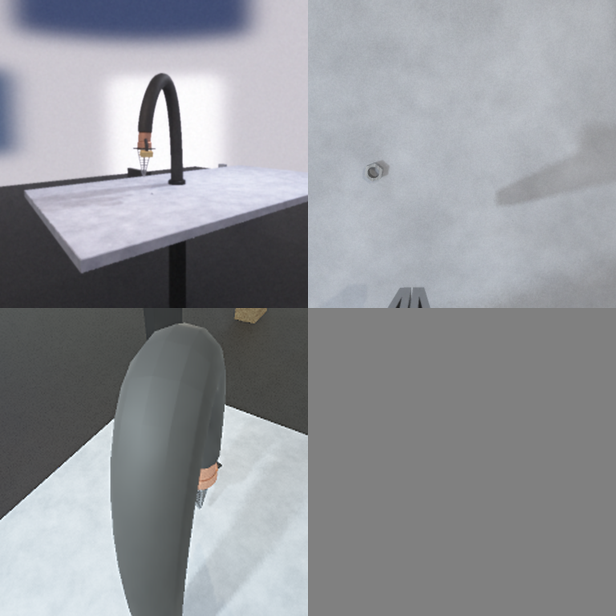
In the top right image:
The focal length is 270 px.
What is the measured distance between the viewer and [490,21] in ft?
0.509

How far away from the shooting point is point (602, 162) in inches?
6.93

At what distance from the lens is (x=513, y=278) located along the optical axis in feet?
0.592

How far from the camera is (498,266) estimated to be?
17.8 cm

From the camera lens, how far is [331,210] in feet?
0.519

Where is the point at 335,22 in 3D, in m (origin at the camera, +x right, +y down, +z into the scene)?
(-0.069, -0.071, 0.145)

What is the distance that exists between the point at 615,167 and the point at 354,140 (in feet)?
0.532

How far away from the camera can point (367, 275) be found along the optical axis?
16.7cm

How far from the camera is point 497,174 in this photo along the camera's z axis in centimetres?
16.8

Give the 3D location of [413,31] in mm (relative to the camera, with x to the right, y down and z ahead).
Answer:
(-27, -67, 150)

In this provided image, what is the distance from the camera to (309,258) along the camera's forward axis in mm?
161

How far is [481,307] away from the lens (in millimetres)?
181

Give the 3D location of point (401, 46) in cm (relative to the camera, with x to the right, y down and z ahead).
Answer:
(-3.4, -5.9, 15.1)
